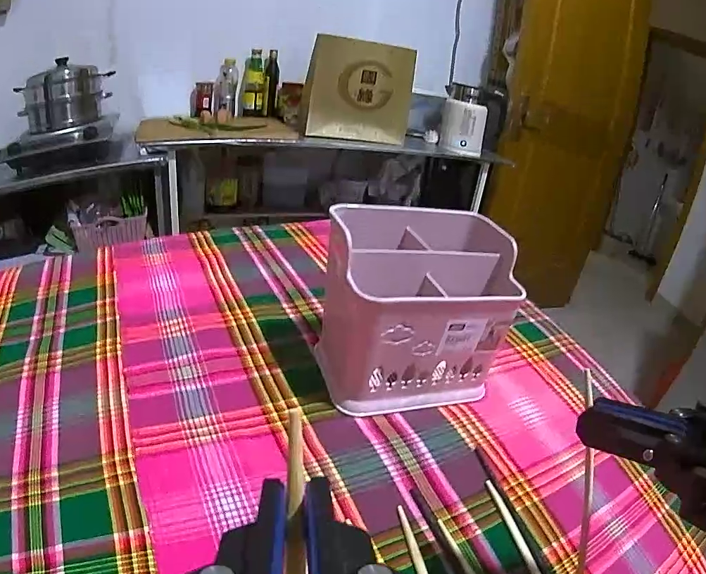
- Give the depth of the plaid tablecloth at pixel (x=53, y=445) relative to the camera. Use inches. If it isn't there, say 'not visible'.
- Approximately 9.9 in.
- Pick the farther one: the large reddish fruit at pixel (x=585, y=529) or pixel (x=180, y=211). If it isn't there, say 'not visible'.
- not visible
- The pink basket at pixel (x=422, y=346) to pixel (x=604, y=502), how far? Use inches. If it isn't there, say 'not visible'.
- Approximately 8.4 in.
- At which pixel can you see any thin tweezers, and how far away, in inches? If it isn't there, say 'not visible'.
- not visible
